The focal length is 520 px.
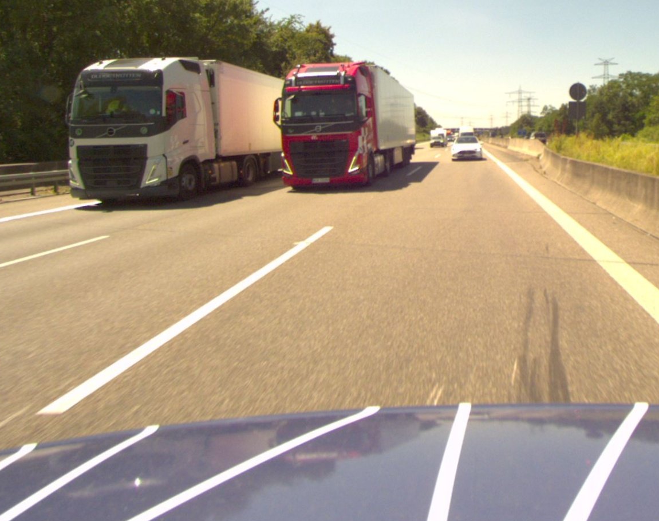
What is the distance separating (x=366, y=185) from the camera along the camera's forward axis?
1612 centimetres

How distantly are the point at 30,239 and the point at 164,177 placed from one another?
3.52 meters

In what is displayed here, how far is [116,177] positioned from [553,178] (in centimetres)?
1207

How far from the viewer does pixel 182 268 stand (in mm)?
7794

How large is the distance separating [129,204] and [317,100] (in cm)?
597

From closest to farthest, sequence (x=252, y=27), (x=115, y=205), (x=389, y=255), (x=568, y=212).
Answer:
(x=389, y=255), (x=568, y=212), (x=115, y=205), (x=252, y=27)

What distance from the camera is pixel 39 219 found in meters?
14.4

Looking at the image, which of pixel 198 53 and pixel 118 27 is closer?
pixel 118 27

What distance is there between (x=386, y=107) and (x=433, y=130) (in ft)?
192

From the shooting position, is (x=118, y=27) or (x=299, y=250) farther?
(x=118, y=27)

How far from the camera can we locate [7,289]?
7.59 m

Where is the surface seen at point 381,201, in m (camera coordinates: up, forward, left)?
(1.43, 13.27, -1.33)

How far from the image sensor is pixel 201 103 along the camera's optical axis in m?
15.5

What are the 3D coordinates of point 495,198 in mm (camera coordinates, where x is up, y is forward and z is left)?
(1446, 12557, -4136)

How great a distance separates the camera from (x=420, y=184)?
1677 centimetres

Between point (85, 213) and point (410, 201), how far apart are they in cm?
798

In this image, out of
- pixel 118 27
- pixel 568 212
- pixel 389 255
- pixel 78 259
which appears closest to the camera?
pixel 389 255

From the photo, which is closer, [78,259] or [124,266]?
[124,266]

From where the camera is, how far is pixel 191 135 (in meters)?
15.1

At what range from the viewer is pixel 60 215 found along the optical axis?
14634 millimetres

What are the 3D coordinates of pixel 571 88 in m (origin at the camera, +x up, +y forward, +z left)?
(6.77, 18.95, -9.76)

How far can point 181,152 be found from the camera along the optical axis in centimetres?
1477

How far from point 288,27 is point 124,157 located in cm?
5659
